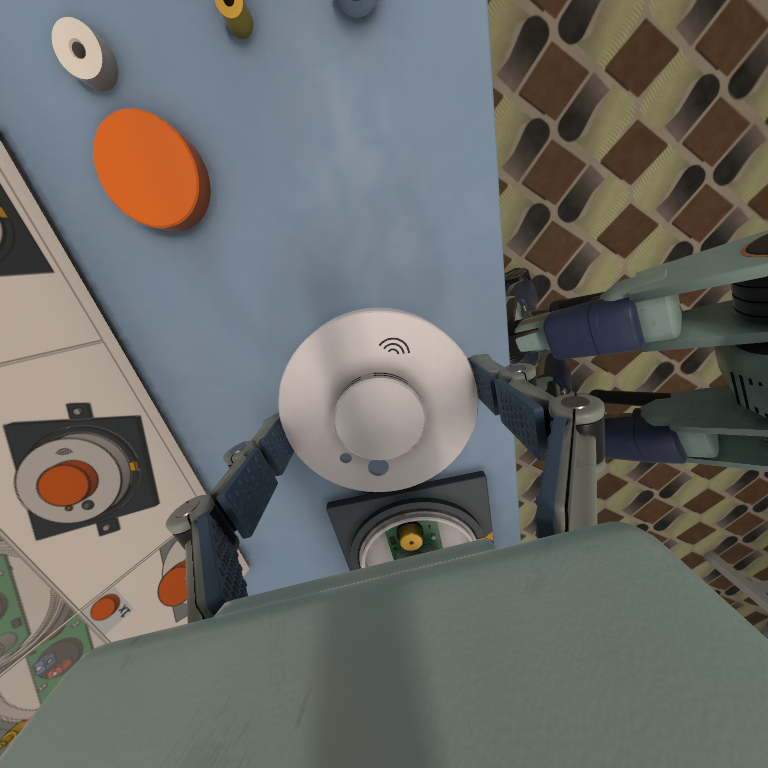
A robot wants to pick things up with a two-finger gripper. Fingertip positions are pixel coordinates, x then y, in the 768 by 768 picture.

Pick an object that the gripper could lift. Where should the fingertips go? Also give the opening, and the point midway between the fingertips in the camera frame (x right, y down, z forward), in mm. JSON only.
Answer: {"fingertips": [[149, 242], [171, 102]], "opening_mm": 80, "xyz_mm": [-139, -128, 171]}

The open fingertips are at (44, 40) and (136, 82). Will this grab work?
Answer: Yes

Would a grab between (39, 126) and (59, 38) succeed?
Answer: No

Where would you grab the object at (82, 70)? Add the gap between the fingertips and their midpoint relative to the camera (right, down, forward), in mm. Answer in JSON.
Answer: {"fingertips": [[79, 103], [105, 13]], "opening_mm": 46, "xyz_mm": [-161, -178, 152]}

